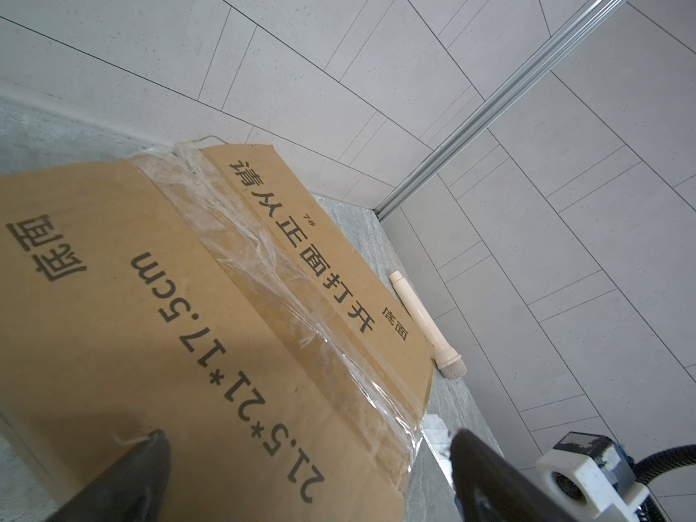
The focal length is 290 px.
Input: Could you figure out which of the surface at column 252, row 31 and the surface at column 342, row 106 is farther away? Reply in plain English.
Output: As for the surface at column 252, row 31 and the surface at column 342, row 106, the farther away is the surface at column 342, row 106.
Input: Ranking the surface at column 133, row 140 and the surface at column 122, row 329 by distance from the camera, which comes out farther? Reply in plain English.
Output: Measured from the camera, the farther of the surface at column 133, row 140 and the surface at column 122, row 329 is the surface at column 133, row 140.
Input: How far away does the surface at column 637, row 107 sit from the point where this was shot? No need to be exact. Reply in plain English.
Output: The camera is separated from the surface at column 637, row 107 by 59 cm.
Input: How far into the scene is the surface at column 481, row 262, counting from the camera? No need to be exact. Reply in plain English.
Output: Along the camera's viewing axis, the surface at column 481, row 262 is 73 cm out.
